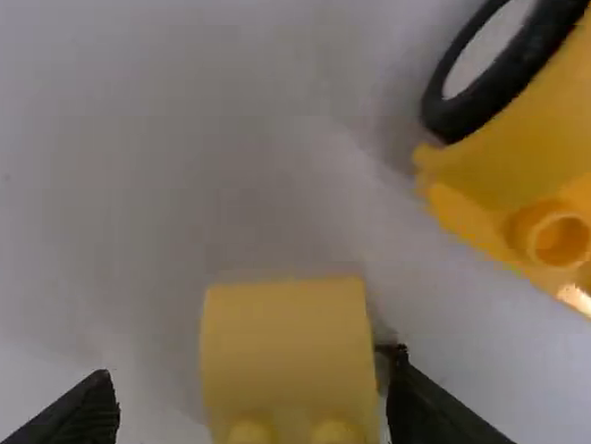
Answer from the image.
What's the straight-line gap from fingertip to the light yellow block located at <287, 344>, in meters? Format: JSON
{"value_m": 0.027}
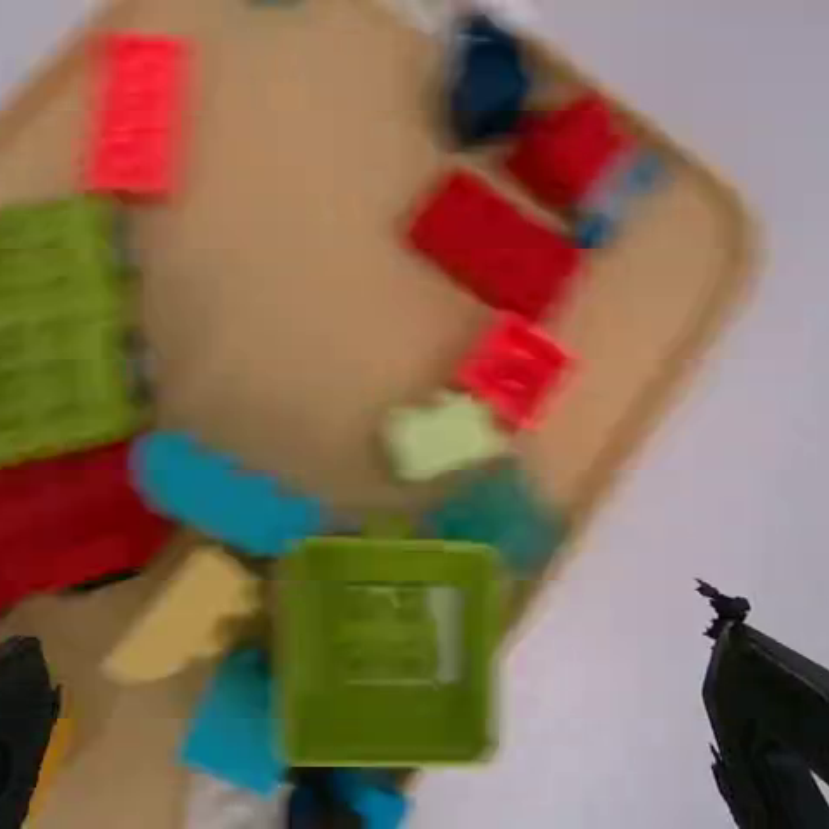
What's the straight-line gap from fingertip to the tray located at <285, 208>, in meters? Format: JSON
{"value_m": 0.210}
